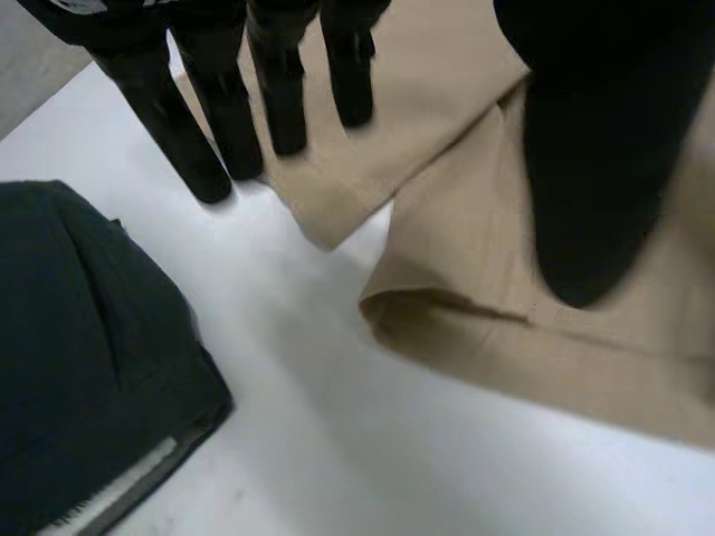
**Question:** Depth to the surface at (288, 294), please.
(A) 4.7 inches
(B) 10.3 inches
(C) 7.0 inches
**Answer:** (B)

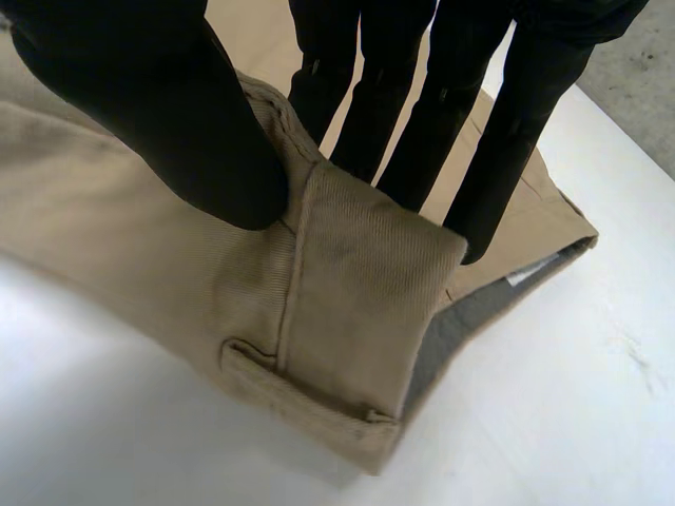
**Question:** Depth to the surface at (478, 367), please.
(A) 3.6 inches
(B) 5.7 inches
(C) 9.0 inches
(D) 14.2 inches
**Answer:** (C)

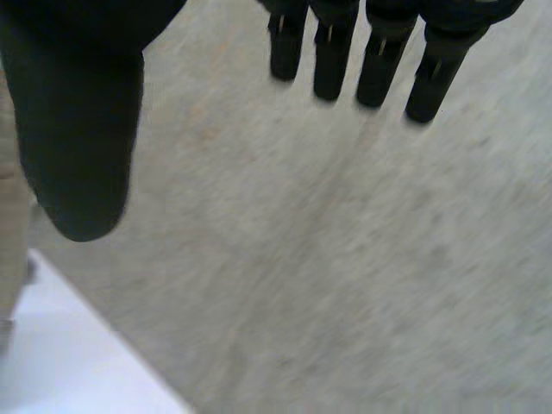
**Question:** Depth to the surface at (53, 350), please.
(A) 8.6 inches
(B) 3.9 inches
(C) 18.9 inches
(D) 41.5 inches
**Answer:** (C)

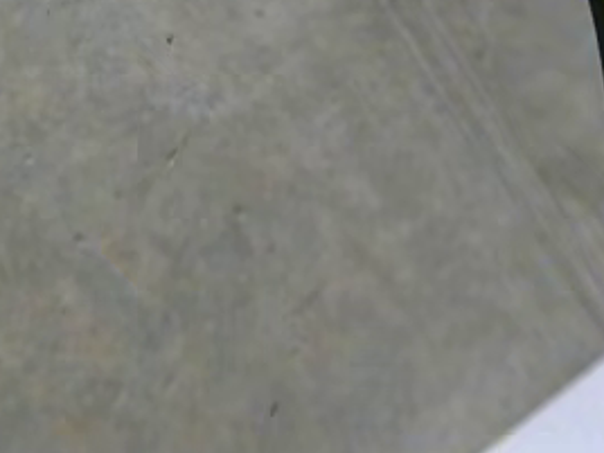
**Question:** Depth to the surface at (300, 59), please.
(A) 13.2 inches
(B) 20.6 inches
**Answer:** (B)

